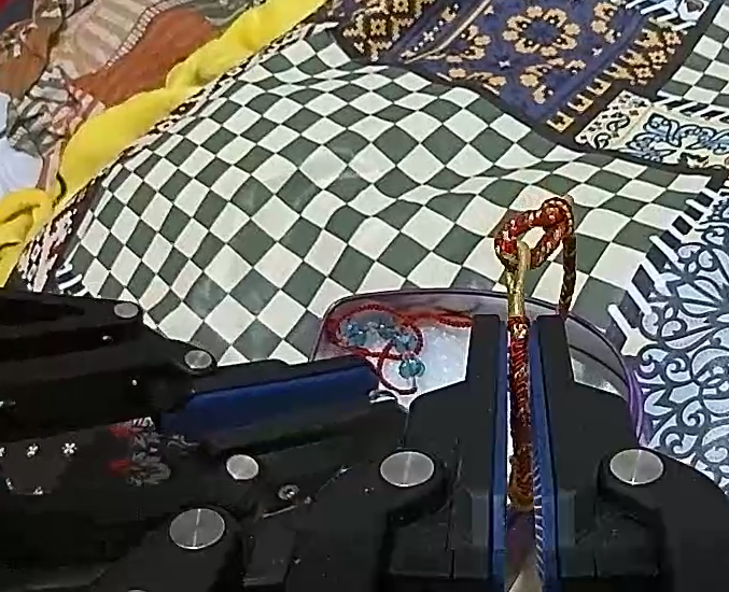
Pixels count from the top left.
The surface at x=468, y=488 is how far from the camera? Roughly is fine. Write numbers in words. eighty-three millimetres
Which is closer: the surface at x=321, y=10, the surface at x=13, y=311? the surface at x=13, y=311
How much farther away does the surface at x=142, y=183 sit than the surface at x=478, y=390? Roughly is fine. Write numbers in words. two hundred eleven millimetres
